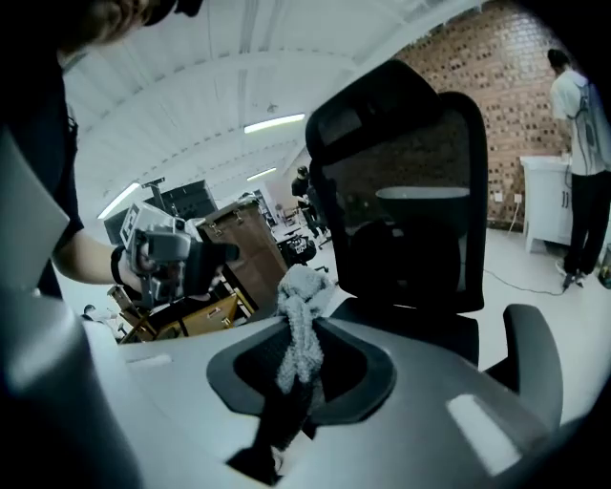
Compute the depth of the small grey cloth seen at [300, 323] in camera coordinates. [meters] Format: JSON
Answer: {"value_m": 0.098}
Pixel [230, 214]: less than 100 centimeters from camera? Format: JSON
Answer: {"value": true}
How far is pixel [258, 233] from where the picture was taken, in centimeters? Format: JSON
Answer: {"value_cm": 71.9}
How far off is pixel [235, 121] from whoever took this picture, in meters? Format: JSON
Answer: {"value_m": 2.040}
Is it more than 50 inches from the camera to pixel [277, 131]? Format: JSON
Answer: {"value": true}
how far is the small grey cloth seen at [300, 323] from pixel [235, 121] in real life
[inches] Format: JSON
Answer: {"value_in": 130.1}
